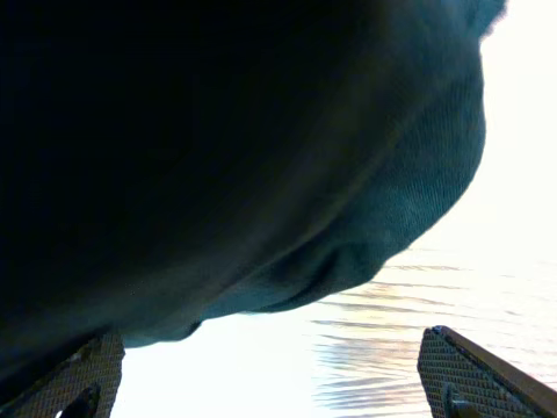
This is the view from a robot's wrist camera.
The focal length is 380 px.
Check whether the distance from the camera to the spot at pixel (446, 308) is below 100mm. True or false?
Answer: False
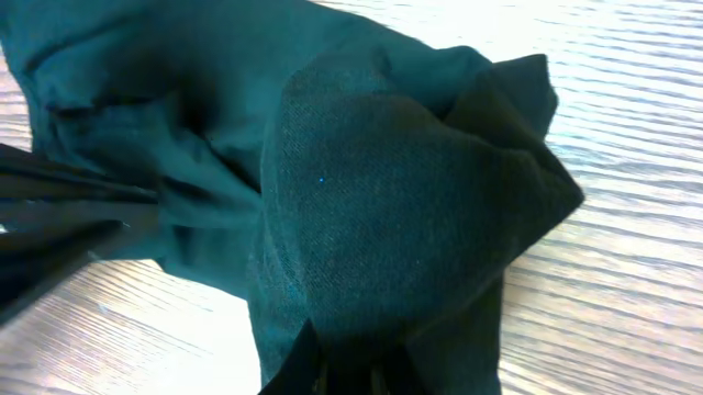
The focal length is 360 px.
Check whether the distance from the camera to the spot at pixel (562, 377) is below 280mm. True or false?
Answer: True
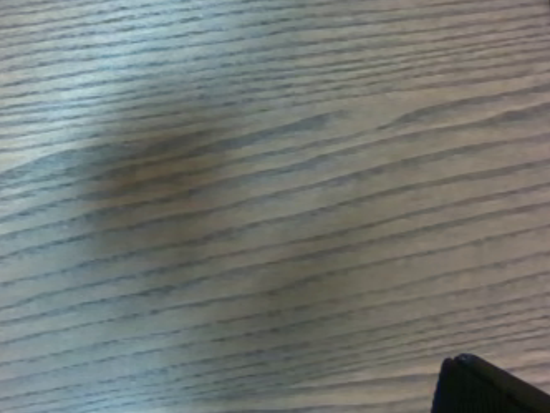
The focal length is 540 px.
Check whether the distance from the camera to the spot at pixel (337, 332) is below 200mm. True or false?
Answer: False
